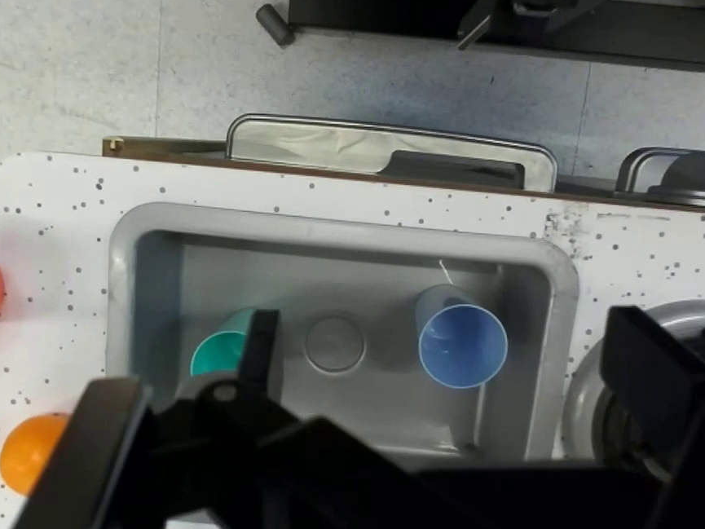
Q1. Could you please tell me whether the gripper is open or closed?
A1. It appears open

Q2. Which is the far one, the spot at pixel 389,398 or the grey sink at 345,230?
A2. the spot at pixel 389,398

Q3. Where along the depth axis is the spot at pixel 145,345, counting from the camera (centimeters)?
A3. 35.4 cm

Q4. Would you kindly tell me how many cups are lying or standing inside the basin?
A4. There are two cups inside the basin.

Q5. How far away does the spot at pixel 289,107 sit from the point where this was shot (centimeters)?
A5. 84.3 cm

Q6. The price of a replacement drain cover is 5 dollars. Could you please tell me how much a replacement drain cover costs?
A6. 5 dollars

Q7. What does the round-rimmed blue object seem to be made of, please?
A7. Plastic

